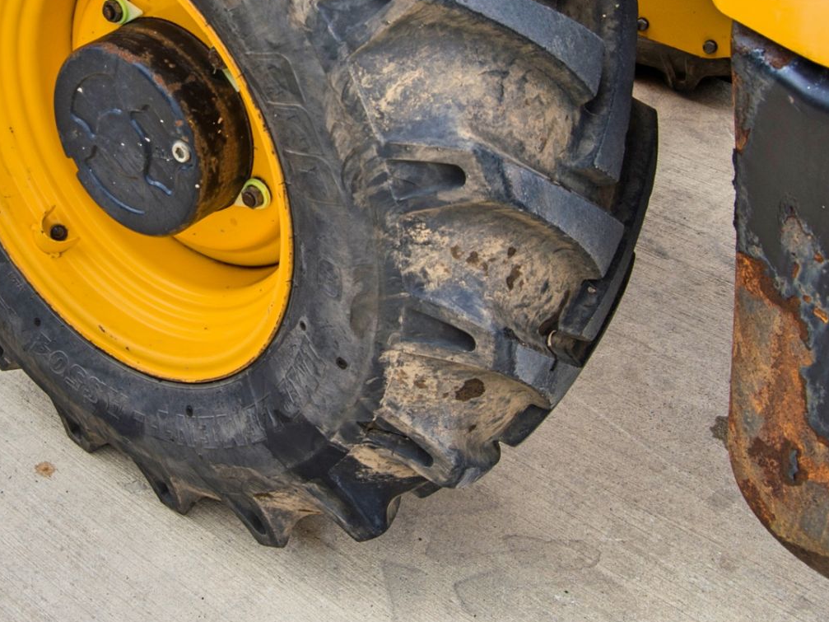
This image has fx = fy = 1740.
Operator: Depth order question: does the large tractor tire come after the yellow wheel disc going away from the camera?
Robot: No
Operator: distance camera the wheel hub
Give it in meters. Leave out the unit.
Robot: 2.06
Operator: what is distance of pixel (694, 264) to the camera
Give it in meters. Leave out the unit.
Robot: 2.69
